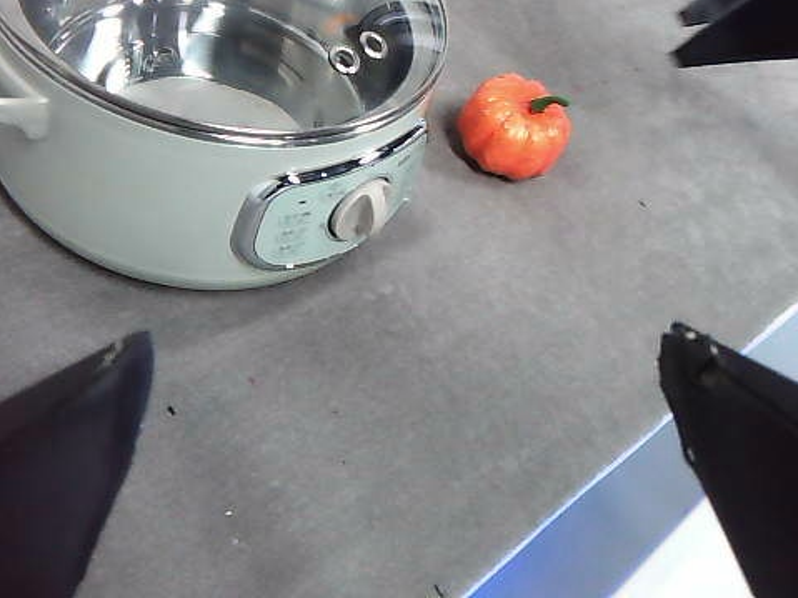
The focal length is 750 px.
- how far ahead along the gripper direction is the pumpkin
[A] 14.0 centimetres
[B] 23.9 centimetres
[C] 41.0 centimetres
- C
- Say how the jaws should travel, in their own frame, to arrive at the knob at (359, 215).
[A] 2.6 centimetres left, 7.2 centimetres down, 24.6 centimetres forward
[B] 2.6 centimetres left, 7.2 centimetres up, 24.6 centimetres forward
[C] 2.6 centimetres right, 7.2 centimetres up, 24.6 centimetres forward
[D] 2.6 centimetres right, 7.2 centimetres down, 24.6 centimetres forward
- A
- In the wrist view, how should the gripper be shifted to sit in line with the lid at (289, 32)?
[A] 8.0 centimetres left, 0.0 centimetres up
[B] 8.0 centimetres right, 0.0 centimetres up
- A
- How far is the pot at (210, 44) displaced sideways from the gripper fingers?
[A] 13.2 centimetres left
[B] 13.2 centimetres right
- A
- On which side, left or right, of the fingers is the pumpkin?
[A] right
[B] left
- A
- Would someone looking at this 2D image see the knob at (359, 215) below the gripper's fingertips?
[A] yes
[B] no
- B
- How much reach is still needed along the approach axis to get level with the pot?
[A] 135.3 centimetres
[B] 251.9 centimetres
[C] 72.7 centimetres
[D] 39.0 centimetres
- D
